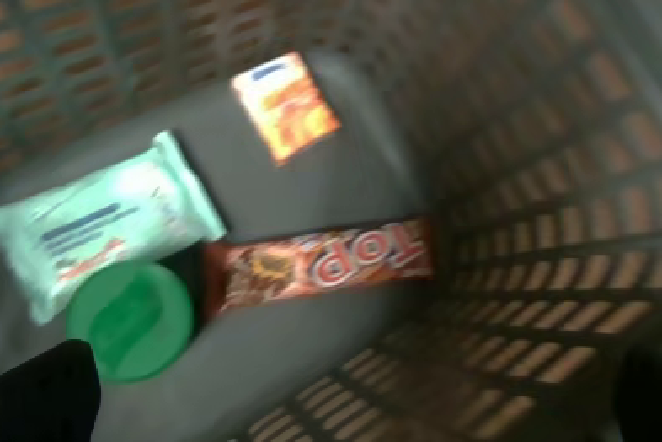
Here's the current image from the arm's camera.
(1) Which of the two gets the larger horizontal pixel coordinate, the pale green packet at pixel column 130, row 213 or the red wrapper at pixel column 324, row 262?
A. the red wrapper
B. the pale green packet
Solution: A. the red wrapper
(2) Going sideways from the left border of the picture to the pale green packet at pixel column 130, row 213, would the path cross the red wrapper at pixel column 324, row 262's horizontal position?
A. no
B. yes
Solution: A. no
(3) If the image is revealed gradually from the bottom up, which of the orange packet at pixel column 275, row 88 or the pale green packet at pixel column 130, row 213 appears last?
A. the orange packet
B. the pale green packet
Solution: A. the orange packet
